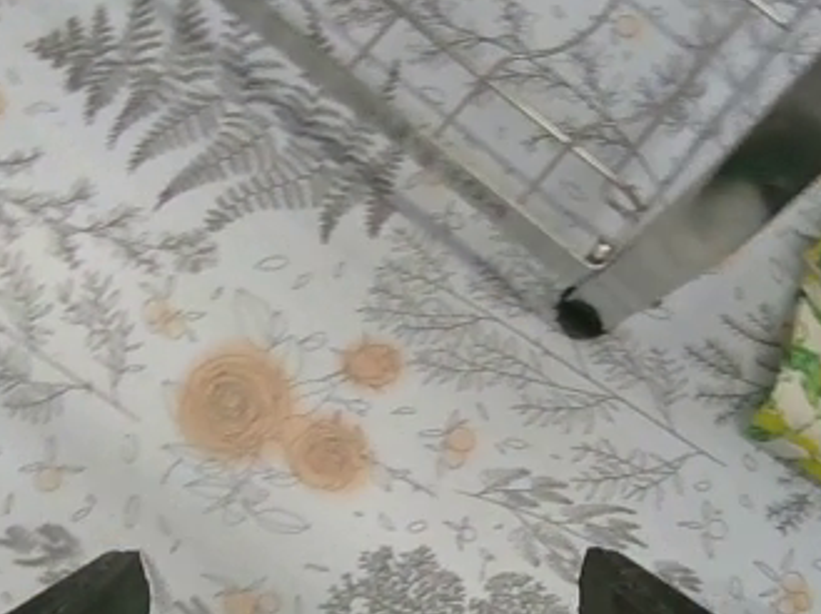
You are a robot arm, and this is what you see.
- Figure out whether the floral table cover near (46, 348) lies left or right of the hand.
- left
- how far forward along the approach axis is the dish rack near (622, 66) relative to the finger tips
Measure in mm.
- 283 millimetres
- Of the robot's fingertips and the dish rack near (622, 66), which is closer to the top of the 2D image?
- the dish rack near (622, 66)
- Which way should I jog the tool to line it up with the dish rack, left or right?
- right
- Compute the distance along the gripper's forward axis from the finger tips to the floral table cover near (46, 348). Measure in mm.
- 193 millimetres
